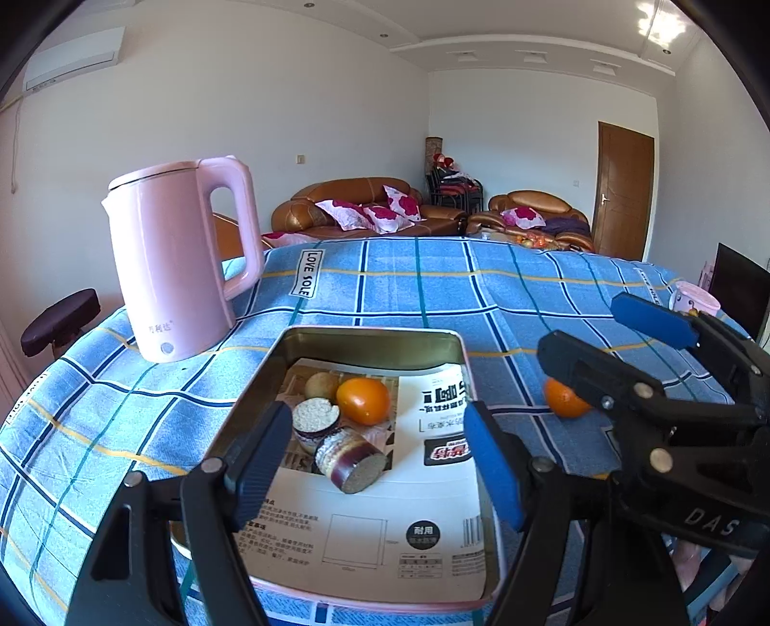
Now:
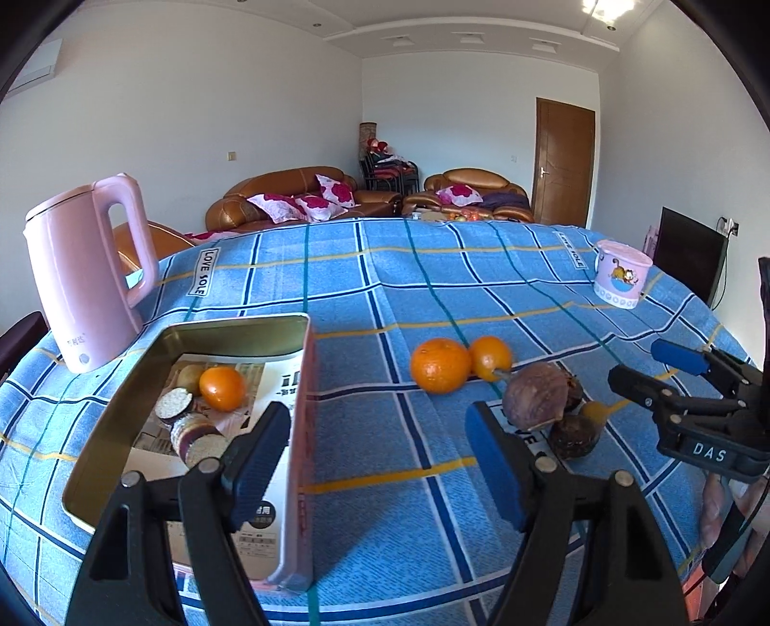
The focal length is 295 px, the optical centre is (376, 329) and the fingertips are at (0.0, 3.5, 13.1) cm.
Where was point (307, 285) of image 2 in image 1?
[424, 300]
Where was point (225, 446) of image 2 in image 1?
[383, 465]
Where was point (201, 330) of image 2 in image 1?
[332, 336]
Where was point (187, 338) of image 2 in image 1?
[310, 342]
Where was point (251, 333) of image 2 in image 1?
[388, 344]
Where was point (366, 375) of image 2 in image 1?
[503, 397]
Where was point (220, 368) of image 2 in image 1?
[361, 378]
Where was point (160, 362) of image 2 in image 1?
[280, 365]
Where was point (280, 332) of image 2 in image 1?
[421, 347]
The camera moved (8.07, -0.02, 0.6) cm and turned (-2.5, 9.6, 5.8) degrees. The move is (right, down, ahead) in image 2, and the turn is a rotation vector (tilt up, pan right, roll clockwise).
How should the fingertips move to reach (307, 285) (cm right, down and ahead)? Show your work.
Same point in image 1: (424, 300)
Lens distortion: small
With the camera's turn undone = (424, 300) rotated by (2.5, -9.6, -5.8) degrees = (371, 285)
Disparity in x = 371 - 307 = 64 px
Pixels from centre = 371 - 376 = -5 px
Depth = (focal length * move right - pixels from centre * move ahead) / disparity = (295 * 8.07 - (-5) * 0.6) / 64 = (2380.65 - (-3)) / 64 = 2383.65 / 64 = 37.2 cm
Right of the camera ~ -8.9 cm
Down from the camera ~ -5.7 cm
Offset = (right, down, depth) - fingertips = (-8.9, -5.7, 37.2) - (0.0, 3.5, 13.1) = (-8.9, -9.2, 24.1) cm
Between the fingers? no
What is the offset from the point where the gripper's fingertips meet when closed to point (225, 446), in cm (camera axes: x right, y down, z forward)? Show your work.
Same point in image 1: (383, 465)
Lens distortion: too large to triangulate
Estimated depth ~ 15.3 cm
Right of the camera ~ -9.2 cm
Down from the camera ~ 7.2 cm
Offset = (right, down, depth) - fingertips = (-9.2, 7.2, 15.3) - (0.0, 3.5, 13.1) = (-9.2, 3.7, 2.2) cm
Between the fingers? no
